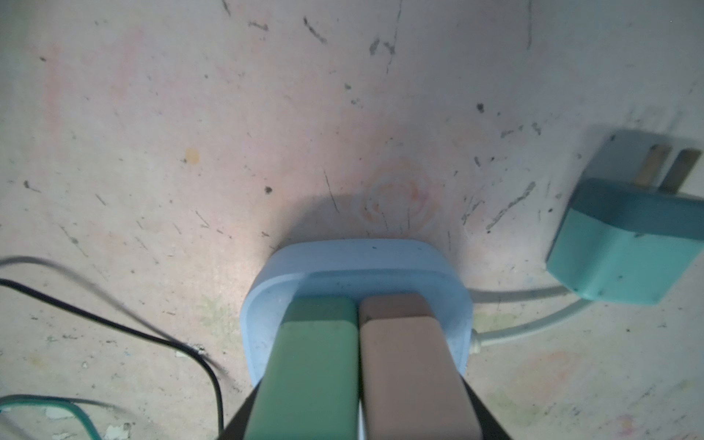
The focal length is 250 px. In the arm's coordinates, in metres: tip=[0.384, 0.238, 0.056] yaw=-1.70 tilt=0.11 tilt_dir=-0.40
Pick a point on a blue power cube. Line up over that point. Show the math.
Blue power cube: at (262, 304)
Where the gripper would land: (354, 301)
Gap right in the image ≈ -0.036 m
Gap up in the image ≈ 0.023 m
Image right, in the arm's axes = (cos(yaw), sin(yaw)) = (cos(-1.70), sin(-1.70)) = (-0.129, -0.992)
Image up, in the arm's axes = (-sin(yaw), cos(yaw)) = (0.992, -0.129)
Move = gap right * image right + gap up * image up = -0.036 * (-0.129, -0.992) + 0.023 * (0.992, -0.129) = (0.027, 0.033) m
Target = tip + move = (0.384, 0.238) + (0.027, 0.033) = (0.411, 0.271) m
Length of the move = sqrt(0.027^2 + 0.033^2) = 0.043 m
Lined up before the move (within 0.02 m)? 0.043 >= 0.02, so no
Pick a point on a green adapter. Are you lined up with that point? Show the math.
Green adapter: at (623, 257)
Where the gripper would land: (354, 301)
Gap right in the image ≈ 0.106 m
Gap up in the image ≈ 0.037 m
Image right, in the arm's axes = (cos(yaw), sin(yaw)) = (cos(-1.70), sin(-1.70)) = (-0.129, -0.992)
Image up, in the arm's axes = (-sin(yaw), cos(yaw)) = (0.992, -0.129)
Move = gap right * image right + gap up * image up = 0.106 * (-0.129, -0.992) + 0.037 * (0.992, -0.129) = (0.023, -0.110) m
Target = tip + move = (0.384, 0.238) + (0.023, -0.110) = (0.407, 0.128) m
Length of the move = sqrt(0.023^2 + (-0.110)^2) = 0.112 m
Lined up (within 0.02 m)? 0.112 >= 0.02, so no
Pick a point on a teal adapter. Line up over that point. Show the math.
Teal adapter: at (624, 235)
Where the gripper would land: (354, 301)
Gap right in the image ≈ 0.103 m
Gap up in the image ≈ 0.045 m
Image right, in the arm's axes = (cos(yaw), sin(yaw)) = (cos(-1.70), sin(-1.70)) = (-0.129, -0.992)
Image up, in the arm's axes = (-sin(yaw), cos(yaw)) = (0.992, -0.129)
Move = gap right * image right + gap up * image up = 0.103 * (-0.129, -0.992) + 0.045 * (0.992, -0.129) = (0.031, -0.108) m
Target = tip + move = (0.384, 0.238) + (0.031, -0.108) = (0.415, 0.130) m
Length of the move = sqrt(0.031^2 + (-0.108)^2) = 0.112 m
Lined up before the move (within 0.02 m)? 0.112 >= 0.02, so no
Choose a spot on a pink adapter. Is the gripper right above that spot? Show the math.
Pink adapter: at (403, 362)
Where the gripper would land: (354, 301)
Gap right in the image ≈ 0.012 m
Gap up in the image ≈ 0.025 m, ignoring height (the point only appears below the landing spot because of the viewpoint)
Image right, in the arm's axes = (cos(yaw), sin(yaw)) = (cos(-1.70), sin(-1.70)) = (-0.129, -0.992)
Image up, in the arm's axes = (-sin(yaw), cos(yaw)) = (0.992, -0.129)
Move = gap right * image right + gap up * image up = 0.012 * (-0.129, -0.992) + 0.025 * (0.992, -0.129) = (0.023, -0.015) m
Target = tip + move = (0.384, 0.238) + (0.023, -0.015) = (0.407, 0.223) m
Length of the move = sqrt(0.023^2 + (-0.015)^2) = 0.027 m
Lined up (within 0.02 m)? 0.027 >= 0.02, so no
